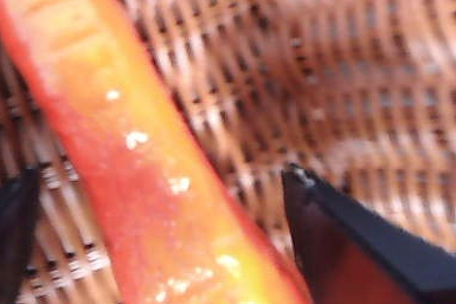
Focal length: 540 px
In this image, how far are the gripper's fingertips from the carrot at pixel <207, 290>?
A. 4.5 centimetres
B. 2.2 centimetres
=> B
